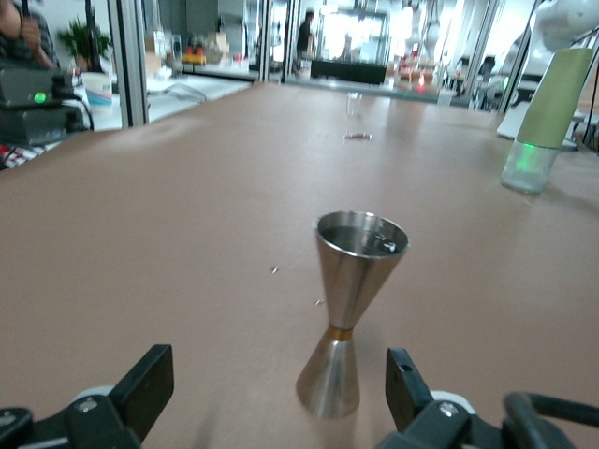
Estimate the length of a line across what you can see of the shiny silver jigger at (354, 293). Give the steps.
Real size ~ 12.7 cm
Endpoints: (340, 417), (364, 213)
Size in the image = sqrt((364 - 340)**2 + (417 - 213)**2) = 205 px
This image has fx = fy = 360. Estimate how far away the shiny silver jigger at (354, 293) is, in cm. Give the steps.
Depth = focal length * real size / size in the image = 360 * 12.7 / 205 = 22.3 cm
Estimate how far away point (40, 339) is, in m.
0.249
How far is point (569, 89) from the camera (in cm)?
58.1
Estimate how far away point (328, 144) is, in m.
0.825
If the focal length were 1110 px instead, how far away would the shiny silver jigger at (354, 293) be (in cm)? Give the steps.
Depth = focal length * real size / size in the image = 1110 * 12.7 / 205 = 68.8 cm
